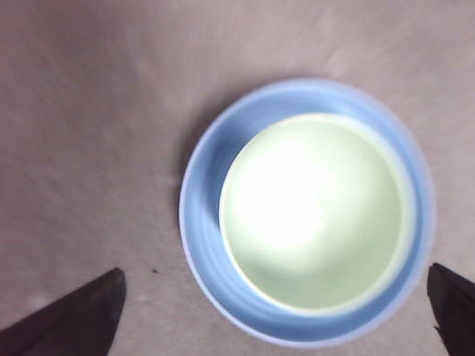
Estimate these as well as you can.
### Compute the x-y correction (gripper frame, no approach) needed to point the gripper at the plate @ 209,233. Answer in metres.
Left by 0.055 metres and down by 0.081 metres.

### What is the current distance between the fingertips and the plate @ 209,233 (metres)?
0.204 metres.

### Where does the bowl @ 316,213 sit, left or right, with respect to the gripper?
Right.

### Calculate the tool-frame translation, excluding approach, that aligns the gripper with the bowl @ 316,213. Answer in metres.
Right by 0.030 metres and down by 0.076 metres.

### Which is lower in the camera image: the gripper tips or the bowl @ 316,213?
The gripper tips.

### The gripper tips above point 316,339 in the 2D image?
Yes.

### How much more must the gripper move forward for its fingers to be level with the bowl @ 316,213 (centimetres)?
20.4 centimetres.

